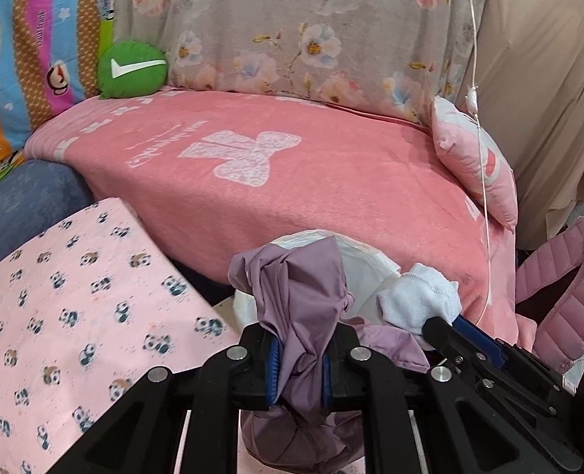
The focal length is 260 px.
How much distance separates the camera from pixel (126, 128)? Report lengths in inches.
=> 23.2
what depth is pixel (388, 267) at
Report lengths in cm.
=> 37.4
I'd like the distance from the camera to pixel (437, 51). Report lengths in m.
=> 0.599
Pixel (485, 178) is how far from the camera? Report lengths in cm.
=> 52.8
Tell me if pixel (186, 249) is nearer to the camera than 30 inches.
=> yes
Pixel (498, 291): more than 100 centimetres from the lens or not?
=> no
